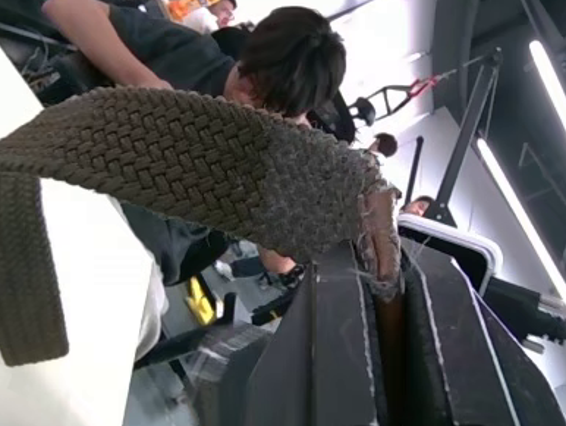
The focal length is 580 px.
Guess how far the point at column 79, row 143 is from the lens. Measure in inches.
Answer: about 4.7 inches
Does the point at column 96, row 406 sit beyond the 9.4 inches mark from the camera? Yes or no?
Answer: yes
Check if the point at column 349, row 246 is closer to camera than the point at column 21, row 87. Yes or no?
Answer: yes
